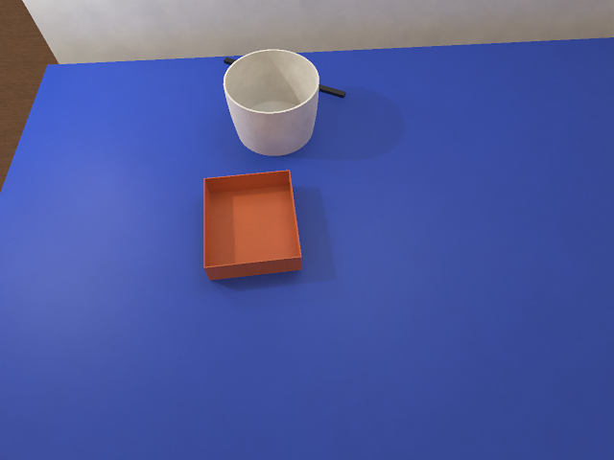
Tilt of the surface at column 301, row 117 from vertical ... 2°
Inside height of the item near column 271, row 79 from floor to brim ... 11 cm
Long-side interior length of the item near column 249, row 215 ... 16 cm
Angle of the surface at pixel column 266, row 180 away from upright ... 0°
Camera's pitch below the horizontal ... 58°
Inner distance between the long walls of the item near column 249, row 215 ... 14 cm
